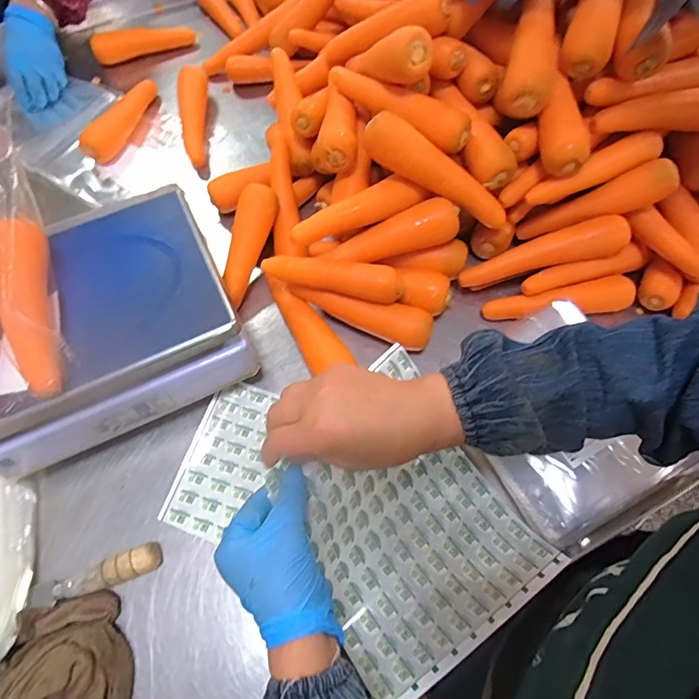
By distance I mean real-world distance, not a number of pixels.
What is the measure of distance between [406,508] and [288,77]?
1.889 ft

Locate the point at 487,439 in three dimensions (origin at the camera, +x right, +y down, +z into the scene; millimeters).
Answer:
(94, 61, 302)

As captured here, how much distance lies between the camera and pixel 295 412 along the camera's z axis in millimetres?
310

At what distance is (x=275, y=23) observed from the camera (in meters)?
0.717

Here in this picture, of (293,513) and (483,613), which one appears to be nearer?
(293,513)

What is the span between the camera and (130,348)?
455 millimetres

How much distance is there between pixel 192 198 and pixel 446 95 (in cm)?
38.0

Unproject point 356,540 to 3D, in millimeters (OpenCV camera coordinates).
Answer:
(7, 184, 424)

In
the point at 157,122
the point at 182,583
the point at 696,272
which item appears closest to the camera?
the point at 182,583

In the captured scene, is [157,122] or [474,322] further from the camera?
[157,122]

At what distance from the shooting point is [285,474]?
0.353 m

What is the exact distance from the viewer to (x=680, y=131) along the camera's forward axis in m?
0.541

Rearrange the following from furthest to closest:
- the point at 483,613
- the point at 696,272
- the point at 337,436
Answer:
the point at 696,272 → the point at 483,613 → the point at 337,436

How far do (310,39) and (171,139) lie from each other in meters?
0.264

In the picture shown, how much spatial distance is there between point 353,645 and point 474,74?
25.12 inches

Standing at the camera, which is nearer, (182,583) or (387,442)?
(387,442)

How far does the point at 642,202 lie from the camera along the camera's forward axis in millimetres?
512

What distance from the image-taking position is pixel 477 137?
1.683 ft

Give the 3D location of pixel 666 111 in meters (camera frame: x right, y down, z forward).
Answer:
(0.377, -0.283, 0.525)

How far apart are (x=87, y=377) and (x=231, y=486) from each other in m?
0.181

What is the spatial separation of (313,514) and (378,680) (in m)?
0.146

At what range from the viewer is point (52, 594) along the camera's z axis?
0.416 m

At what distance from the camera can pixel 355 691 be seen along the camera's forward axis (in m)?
0.289
